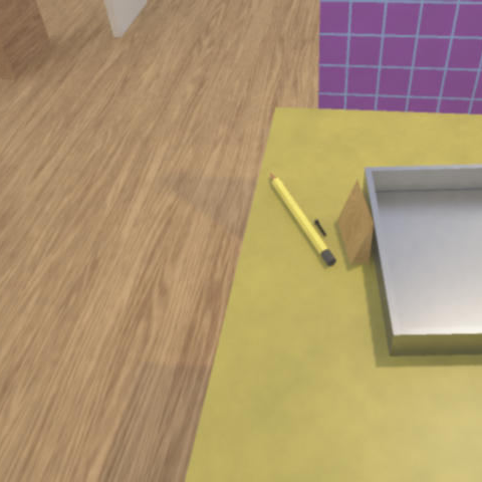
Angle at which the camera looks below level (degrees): 45°
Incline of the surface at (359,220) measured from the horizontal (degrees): 71°
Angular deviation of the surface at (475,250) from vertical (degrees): 90°
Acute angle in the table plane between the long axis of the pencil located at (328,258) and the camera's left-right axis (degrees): 69°
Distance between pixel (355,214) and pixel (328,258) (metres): 0.05 m
